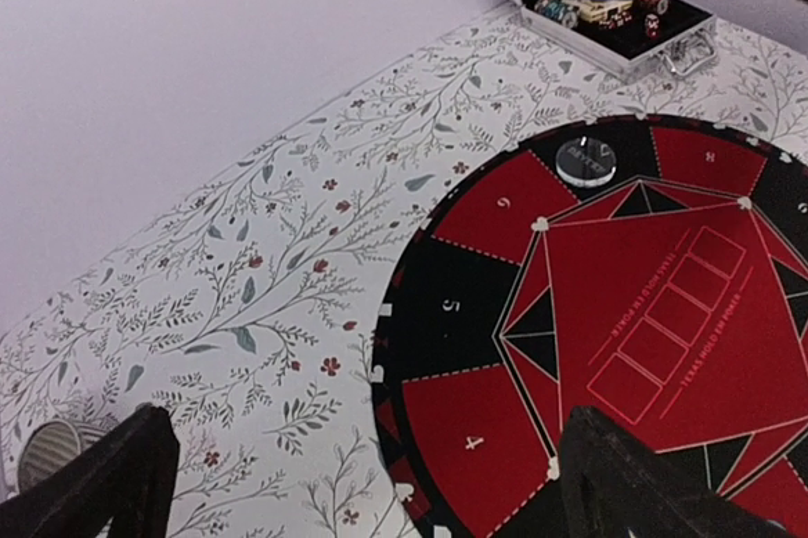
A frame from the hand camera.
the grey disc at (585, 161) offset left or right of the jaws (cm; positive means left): -21
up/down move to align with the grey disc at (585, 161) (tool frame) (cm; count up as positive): -6
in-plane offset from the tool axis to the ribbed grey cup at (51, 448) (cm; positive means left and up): +27, -23
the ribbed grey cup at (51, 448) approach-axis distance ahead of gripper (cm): 12
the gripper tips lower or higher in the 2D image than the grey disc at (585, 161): lower
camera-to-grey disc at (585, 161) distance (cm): 42
